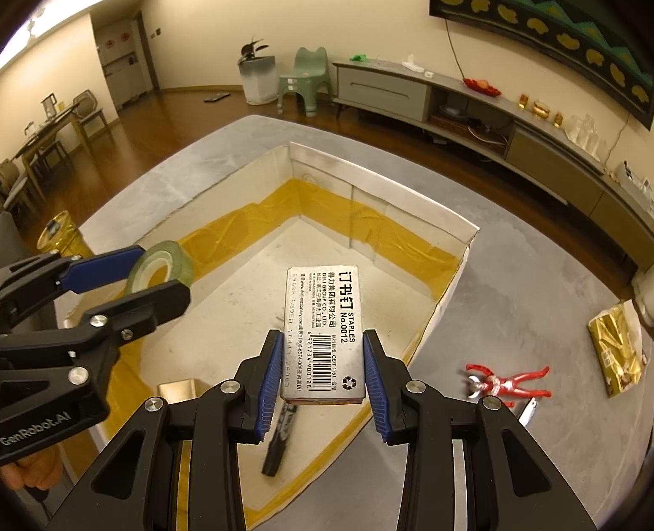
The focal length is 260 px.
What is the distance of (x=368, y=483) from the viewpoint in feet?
0.563

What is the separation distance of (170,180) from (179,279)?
0.485 metres

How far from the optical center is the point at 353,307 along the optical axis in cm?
12.3

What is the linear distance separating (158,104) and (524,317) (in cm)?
454.6

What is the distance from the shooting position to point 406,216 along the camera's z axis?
0.233 meters

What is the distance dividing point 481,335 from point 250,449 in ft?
0.895

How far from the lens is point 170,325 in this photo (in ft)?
0.866

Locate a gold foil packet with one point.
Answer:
[617,352]

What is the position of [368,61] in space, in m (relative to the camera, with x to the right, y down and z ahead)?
(0.283, -1.324, 1.300)

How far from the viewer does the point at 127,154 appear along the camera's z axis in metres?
1.746

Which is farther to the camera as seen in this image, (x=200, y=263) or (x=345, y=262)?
(x=345, y=262)

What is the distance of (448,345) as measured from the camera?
25.1cm

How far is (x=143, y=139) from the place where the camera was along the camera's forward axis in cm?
190.4

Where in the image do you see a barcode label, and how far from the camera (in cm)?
(321, 327), 11.9 cm

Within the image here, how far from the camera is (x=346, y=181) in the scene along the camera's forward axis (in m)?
0.255

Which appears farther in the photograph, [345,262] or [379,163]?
[379,163]

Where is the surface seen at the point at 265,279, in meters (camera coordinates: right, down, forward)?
(-0.073, 0.017, 0.307)

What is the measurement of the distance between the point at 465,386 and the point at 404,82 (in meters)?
1.466

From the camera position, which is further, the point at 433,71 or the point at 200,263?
the point at 433,71
